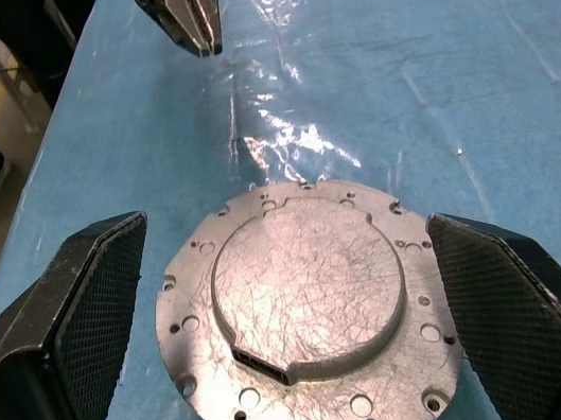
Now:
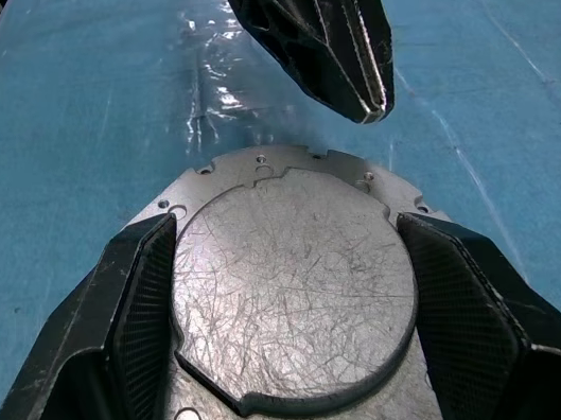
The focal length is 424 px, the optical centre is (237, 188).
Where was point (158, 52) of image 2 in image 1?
[201, 82]
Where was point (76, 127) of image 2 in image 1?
[139, 155]
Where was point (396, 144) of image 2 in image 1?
[404, 154]
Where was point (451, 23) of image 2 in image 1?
[468, 29]
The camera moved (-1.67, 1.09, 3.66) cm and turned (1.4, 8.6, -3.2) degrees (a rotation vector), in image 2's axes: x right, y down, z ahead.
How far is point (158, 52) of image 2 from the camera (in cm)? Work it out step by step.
In image 1: (201, 82)
Lens distortion: small
With the camera's turn undone = (201, 82) rotated by (-1.4, -8.6, 3.2) degrees = (142, 87)
Shift in y = 87 - 52 = 35 px
Pixels from centre = 87 - 188 = -101 px
Depth = (focal length · move down - pixels from centre · move ahead) / shift = (424 · 1.09 - (-101) · 3.66) / 35 = (462.16 - (-369.66)) / 35 = 831.82 / 35 = 23.8 cm
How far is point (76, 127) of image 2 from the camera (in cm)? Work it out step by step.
In image 1: (139, 155)
Lens distortion: small
With the camera's turn undone = (139, 155) rotated by (-1.4, -8.6, 3.2) degrees = (71, 157)
Shift in y = 157 - 127 = 30 px
Pixels from centre = 157 - 188 = -31 px
Depth = (focal length · move down - pixels from centre · move ahead) / shift = (424 · 1.09 - (-31) · 3.66) / 30 = (462.16 - (-113.46)) / 30 = 575.62 / 30 = 19.2 cm
